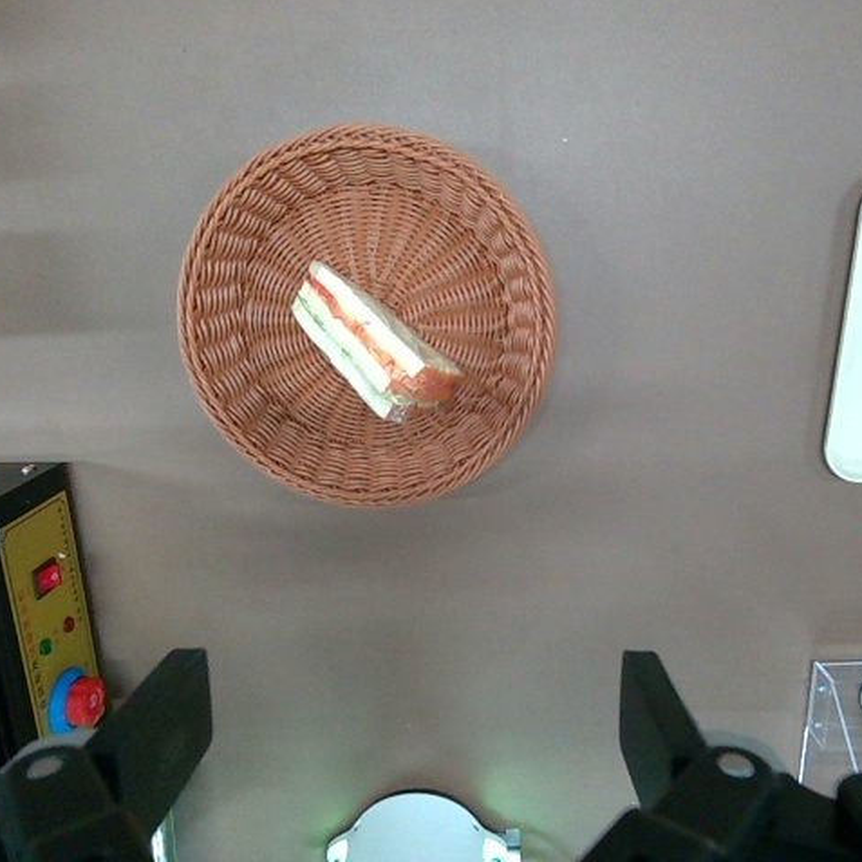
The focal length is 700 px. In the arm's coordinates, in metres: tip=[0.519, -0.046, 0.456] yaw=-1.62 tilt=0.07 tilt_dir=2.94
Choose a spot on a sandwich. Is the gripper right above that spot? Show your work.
Sandwich: at (369, 338)
Spot straight below the gripper: (460, 381)
Gap right in the picture ≈ -0.062 m
Gap up in the picture ≈ 0.040 m
Picture right, in the arm's axes = (cos(yaw), sin(yaw)) = (cos(-1.62), sin(-1.62)) = (-0.049, -0.999)
Picture up, in the arm's axes = (-sin(yaw), cos(yaw)) = (0.999, -0.049)
Move = gap right × picture right + gap up × picture up = -0.062 × (-0.049, -0.999) + 0.040 × (0.999, -0.049) = (0.043, 0.060) m
New position = tip + move = (0.519, -0.046) + (0.043, 0.060) = (0.562, 0.014) m
Distance to move = √(0.043² + 0.060²) = 0.074 m
Lined up (within 0.02 m)? 0.074 ≥ 0.02, so no
